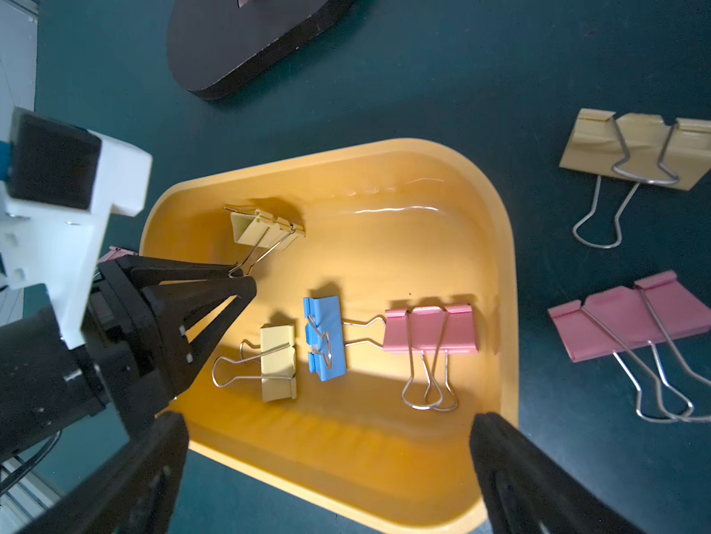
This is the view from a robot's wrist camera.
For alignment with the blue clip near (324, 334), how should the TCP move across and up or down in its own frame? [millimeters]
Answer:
2 to the right, 50 down
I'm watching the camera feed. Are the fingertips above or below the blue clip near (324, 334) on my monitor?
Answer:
below
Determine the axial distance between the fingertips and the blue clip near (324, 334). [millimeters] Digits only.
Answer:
105
